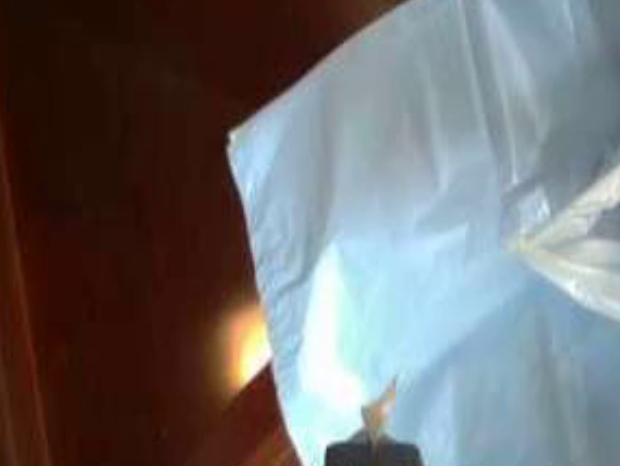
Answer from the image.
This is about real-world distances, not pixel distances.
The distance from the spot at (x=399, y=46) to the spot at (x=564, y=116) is 95 mm.
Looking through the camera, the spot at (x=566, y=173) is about 363 mm away.
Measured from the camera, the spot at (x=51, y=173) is 599 mm away.
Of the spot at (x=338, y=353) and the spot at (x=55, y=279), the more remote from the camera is the spot at (x=55, y=279).
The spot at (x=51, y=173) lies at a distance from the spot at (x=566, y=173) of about 422 mm.
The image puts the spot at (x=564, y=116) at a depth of 363 mm.
